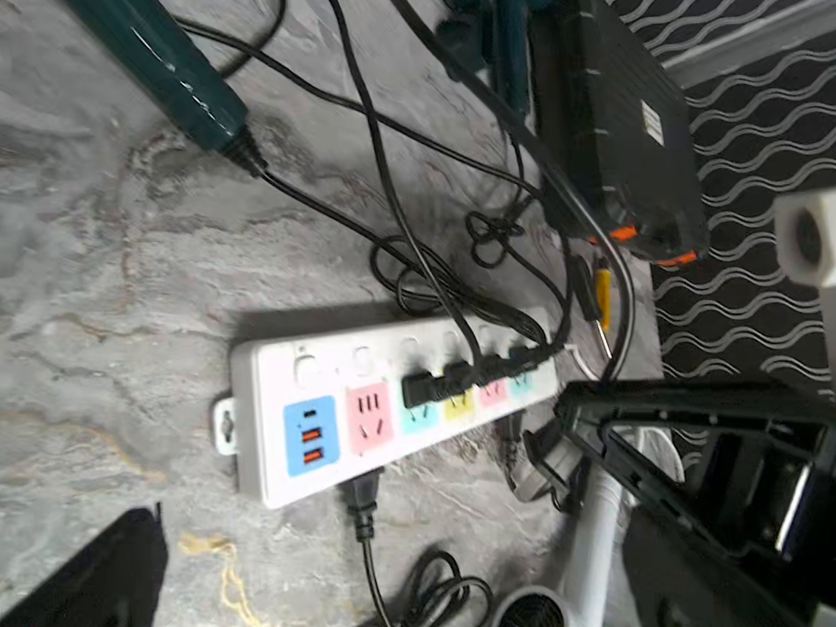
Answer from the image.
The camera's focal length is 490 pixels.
Query: what sideways move puts the gripper in line with the white power strip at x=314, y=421 (centimetres)? Answer in JSON. Use signs: + is left.
Result: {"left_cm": 4.5}
Query: Is the gripper going to be short of the white power strip even after moving 9 centimetres in the direction it points? Answer in JSON.
Result: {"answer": true}
